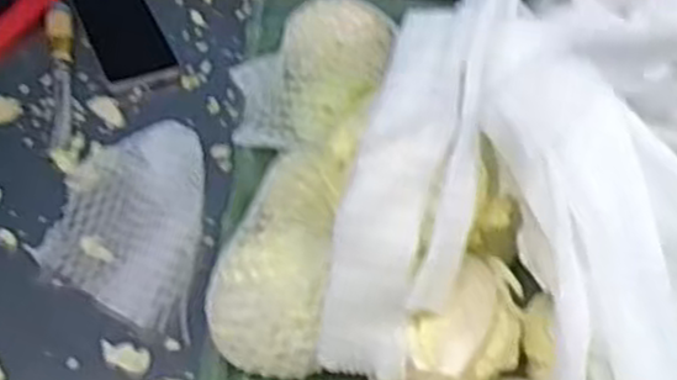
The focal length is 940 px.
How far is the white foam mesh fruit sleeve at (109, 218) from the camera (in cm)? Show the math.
Opposite edges: (160, 121), (160, 337)
Real span across the view ~ 18.3 cm
Span in the image = 337 - 121 = 216 px
Distance = focal length * real span / span in the image = 940 * 18.3 / 216 = 79.6 cm
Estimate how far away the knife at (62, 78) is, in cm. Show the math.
Opposite edges: (59, 2), (59, 149)
Real span across the view ~ 14.5 cm
Span in the image = 149 - 2 = 147 px
Distance = focal length * real span / span in the image = 940 * 14.5 / 147 = 92.7 cm
